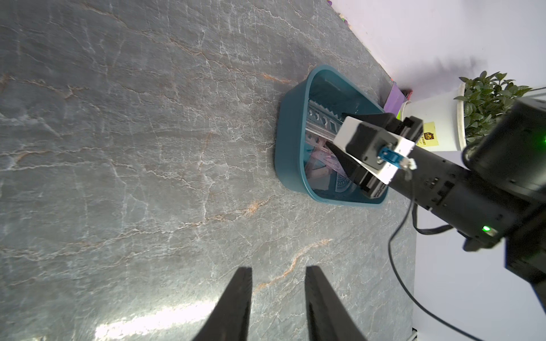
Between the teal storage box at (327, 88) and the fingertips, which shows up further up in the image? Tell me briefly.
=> In the image, the teal storage box at (327, 88) appears further up.
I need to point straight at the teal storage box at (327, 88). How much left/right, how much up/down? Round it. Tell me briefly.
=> Roughly 3 in right and 2 in up.
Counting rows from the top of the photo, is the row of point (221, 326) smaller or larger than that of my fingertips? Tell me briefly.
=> The row number is larger for point (221, 326).
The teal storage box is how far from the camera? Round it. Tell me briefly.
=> Looks like 11 in.
